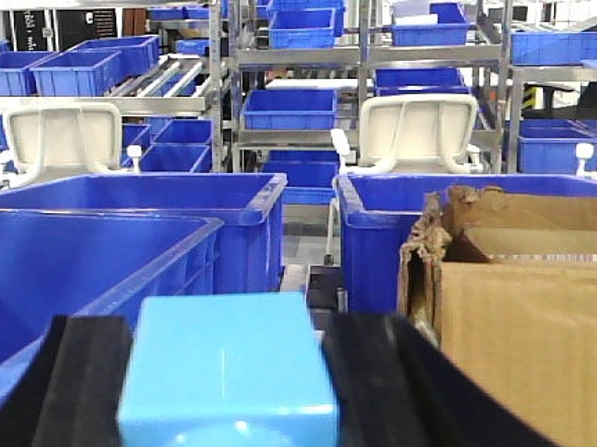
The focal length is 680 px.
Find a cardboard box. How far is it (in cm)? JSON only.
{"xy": [554, 324], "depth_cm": 29.0}
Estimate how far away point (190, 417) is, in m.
0.086
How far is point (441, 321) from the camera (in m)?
0.303
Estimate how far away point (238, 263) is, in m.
0.629
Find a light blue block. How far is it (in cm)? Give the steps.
Position in the image: (229, 408)
Edge pixels: (119, 412), (337, 412)
Apparent span = 337 - 119 = 218 px
True span ≈ 2.7 cm
Depth = focal length × true span / apparent span = 680 × 2.7 / 218 = 8.4 cm
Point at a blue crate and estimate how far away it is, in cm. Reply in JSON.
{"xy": [370, 273], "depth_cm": 65.4}
